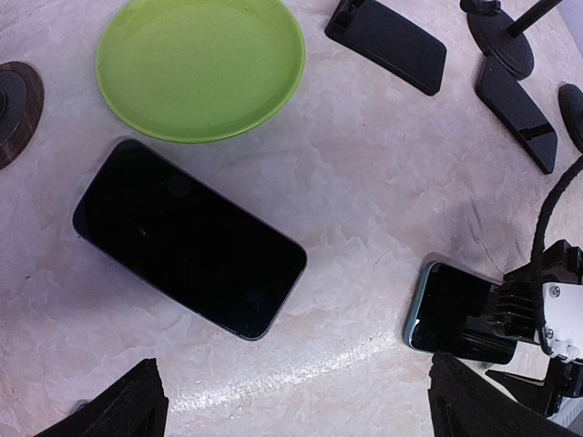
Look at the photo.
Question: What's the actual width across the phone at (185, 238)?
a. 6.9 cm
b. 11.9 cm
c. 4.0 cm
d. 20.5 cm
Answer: a.

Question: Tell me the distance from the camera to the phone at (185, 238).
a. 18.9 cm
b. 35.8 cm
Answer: a.

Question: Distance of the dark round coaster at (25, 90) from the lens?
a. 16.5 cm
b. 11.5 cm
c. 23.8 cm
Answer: a.

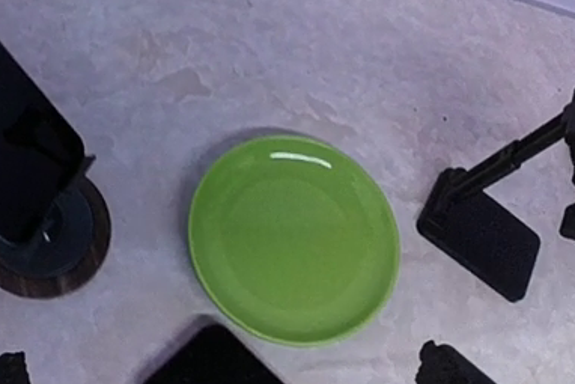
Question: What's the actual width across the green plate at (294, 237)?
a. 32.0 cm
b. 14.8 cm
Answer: b.

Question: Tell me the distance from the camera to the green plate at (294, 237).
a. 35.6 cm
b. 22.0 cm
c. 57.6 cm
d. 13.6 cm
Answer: a.

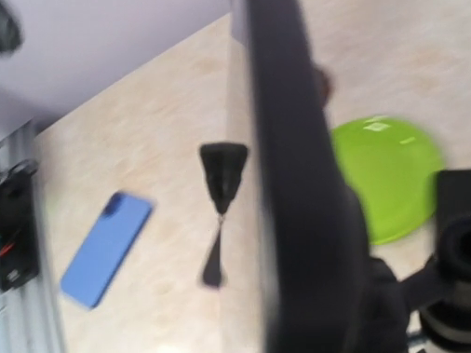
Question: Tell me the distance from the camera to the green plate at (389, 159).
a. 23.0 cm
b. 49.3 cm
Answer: b.

